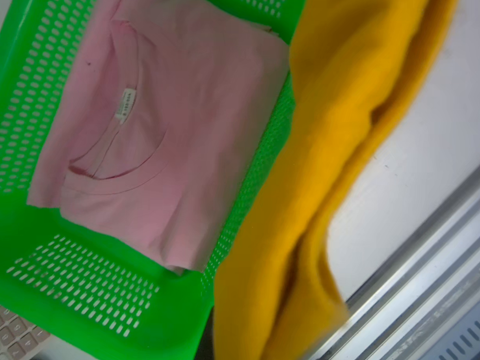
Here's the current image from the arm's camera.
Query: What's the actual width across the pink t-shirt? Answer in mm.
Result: around 207 mm
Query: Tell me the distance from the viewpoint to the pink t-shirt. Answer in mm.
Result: around 289 mm
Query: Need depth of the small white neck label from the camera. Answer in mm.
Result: around 284 mm
